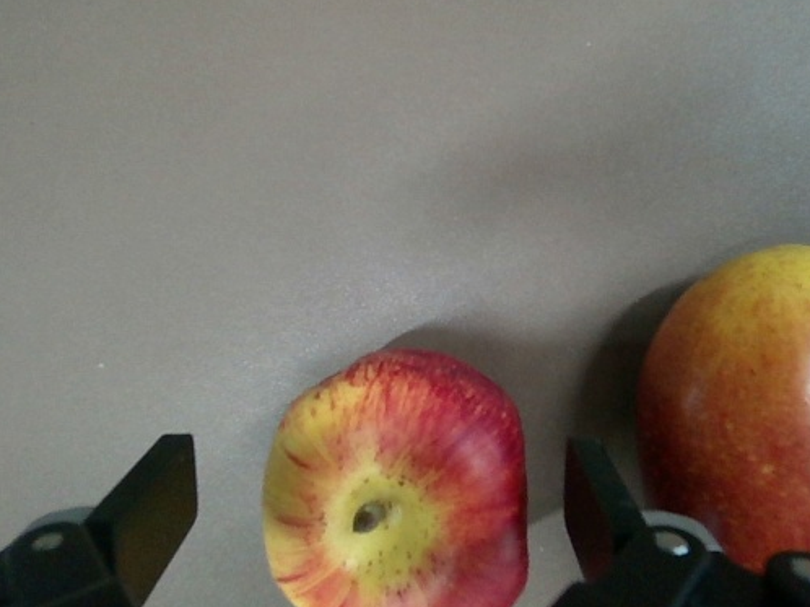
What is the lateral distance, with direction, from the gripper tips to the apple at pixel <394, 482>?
0.5 centimetres to the right

